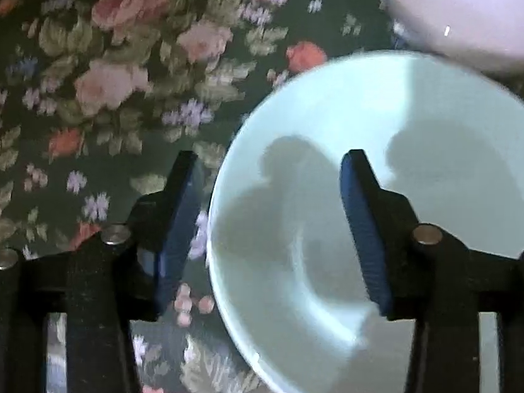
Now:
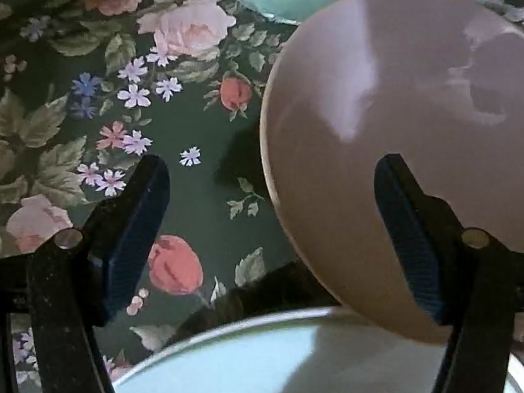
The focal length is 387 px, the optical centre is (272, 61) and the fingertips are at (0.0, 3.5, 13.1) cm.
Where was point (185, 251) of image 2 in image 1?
[314, 49]
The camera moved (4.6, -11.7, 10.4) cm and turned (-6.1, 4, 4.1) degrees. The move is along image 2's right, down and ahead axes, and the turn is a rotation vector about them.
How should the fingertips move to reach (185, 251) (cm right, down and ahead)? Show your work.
Match in image 1: (314, 49)
Lens distortion: too large to triangulate
Depth: about 14.9 cm
Right of the camera: about -3.8 cm
Down from the camera: about 8.1 cm
From the fingertips = (right, down, depth) - fingertips = (-3.8, 8.1, 14.9) - (0.0, 3.5, 13.1) = (-3.8, 4.6, 1.8) cm
Between the fingers? no
